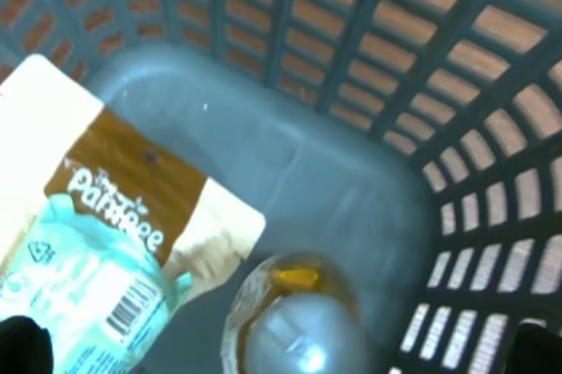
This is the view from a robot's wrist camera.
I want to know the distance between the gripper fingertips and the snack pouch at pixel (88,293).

15.5 cm

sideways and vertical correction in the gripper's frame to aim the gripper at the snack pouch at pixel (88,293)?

left 8.2 cm; down 7.7 cm

